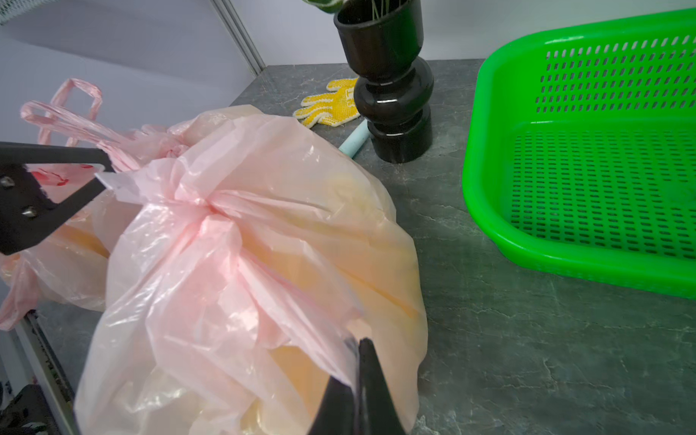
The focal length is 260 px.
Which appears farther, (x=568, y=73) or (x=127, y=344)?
(x=568, y=73)

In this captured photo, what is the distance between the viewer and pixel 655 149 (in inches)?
10.58

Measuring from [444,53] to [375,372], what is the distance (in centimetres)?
56.5

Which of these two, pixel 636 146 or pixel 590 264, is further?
pixel 636 146

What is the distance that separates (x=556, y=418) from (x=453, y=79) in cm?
45.0

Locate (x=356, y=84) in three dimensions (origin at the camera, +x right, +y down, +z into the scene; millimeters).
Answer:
(13, -166, 338)

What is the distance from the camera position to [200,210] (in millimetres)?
121

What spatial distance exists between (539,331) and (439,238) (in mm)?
121

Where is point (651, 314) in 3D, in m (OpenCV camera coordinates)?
(0.254, 0.075, 0.208)

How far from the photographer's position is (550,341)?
221 millimetres

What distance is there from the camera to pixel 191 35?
61.3 cm

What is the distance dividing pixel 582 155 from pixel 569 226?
0.095 metres

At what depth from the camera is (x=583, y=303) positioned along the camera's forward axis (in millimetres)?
226

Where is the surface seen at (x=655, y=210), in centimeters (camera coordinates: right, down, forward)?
(30.0, -0.7, 24.0)

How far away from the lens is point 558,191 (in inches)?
10.98

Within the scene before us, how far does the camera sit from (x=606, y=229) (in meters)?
0.245

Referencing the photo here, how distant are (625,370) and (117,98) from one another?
33.19 inches

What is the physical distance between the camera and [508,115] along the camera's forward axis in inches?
12.51

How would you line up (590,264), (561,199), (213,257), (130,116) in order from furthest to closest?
(130,116), (561,199), (590,264), (213,257)

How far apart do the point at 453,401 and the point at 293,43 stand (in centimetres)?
74.3

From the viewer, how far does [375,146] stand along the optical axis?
389 mm

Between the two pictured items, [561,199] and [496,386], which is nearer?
[496,386]

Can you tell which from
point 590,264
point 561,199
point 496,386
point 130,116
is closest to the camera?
point 590,264
